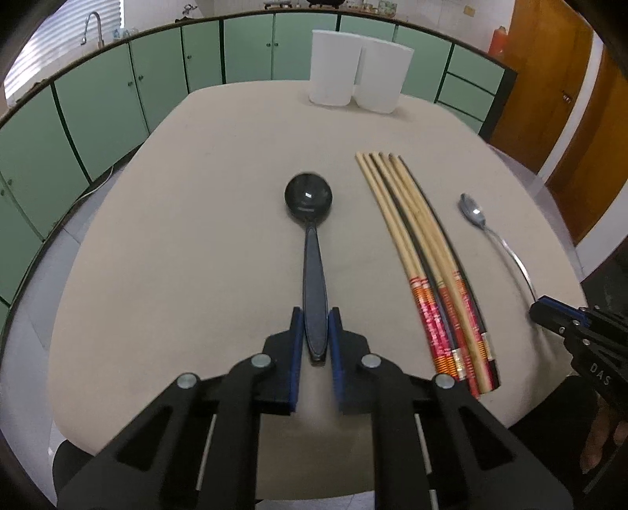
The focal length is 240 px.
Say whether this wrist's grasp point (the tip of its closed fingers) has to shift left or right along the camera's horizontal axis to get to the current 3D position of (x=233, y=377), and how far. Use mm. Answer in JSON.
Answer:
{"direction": "left", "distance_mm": 26}

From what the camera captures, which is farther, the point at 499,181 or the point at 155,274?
the point at 499,181

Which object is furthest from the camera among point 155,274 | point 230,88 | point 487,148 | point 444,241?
point 230,88

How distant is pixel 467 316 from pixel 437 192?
0.436 feet

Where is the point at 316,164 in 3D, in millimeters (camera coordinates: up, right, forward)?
(88, 2, 218)

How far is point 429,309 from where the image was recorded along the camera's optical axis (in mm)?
137

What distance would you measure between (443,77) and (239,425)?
1778mm

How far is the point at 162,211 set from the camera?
172 mm

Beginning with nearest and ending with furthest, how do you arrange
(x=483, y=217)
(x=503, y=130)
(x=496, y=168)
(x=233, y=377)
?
1. (x=233, y=377)
2. (x=483, y=217)
3. (x=496, y=168)
4. (x=503, y=130)

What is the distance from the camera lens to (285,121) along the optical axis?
274mm

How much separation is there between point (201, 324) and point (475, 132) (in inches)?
74.24

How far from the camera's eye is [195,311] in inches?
5.06

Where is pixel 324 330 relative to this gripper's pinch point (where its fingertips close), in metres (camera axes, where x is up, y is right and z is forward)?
(-0.003, 0.005, -0.010)

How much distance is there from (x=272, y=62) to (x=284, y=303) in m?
1.933

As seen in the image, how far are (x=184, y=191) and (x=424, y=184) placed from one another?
0.753 feet

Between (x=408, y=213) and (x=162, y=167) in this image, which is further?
(x=162, y=167)

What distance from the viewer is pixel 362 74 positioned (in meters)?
0.282

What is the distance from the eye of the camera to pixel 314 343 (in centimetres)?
11.7

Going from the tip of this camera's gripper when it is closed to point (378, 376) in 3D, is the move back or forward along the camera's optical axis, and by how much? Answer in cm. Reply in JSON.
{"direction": "back", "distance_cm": 6.1}

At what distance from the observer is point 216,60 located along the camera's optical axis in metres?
1.314

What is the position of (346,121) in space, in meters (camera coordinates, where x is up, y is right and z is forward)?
(0.183, 0.042, 0.288)

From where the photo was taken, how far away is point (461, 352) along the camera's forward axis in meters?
0.121

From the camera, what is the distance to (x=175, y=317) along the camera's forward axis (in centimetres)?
12.4

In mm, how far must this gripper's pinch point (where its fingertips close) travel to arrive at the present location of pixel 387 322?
43

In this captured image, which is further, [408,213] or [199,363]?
[408,213]

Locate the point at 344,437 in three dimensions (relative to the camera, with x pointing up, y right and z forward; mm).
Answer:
(-91, 15, 96)

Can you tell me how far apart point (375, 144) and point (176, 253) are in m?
0.236
